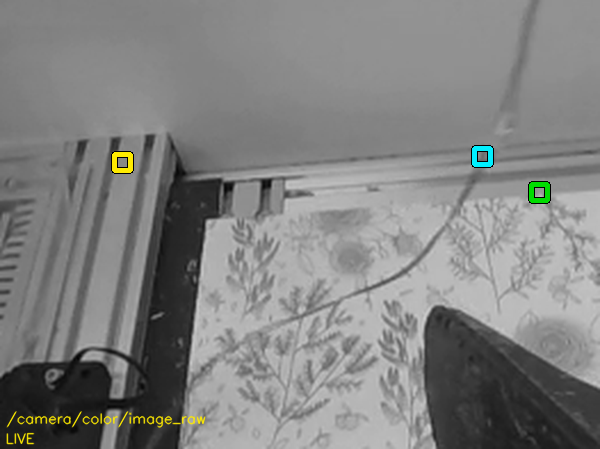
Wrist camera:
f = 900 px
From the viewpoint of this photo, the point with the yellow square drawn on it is 70.6 centimeters away.
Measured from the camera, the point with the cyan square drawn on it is 66.2 centimeters away.
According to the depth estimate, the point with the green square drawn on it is 62.5 centimeters from the camera.
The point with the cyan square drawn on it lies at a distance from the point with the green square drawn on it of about 5.6 centimeters.
